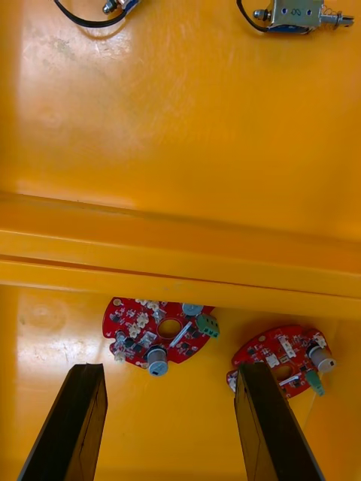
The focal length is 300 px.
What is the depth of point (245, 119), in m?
0.205
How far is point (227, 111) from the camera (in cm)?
20.3
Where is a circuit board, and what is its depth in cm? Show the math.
Position in the image: (133, 328)
Opposite edges: (102, 330), (207, 340)
Span in pixels = sqrt((207 - 102)**2 + (340 - 330)**2) = 105 px
Physical span ~ 8.8 cm
Depth = focal length * physical span / span in pixels = 300 * 8.8 / 105 = 25.1 cm
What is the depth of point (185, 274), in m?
0.166
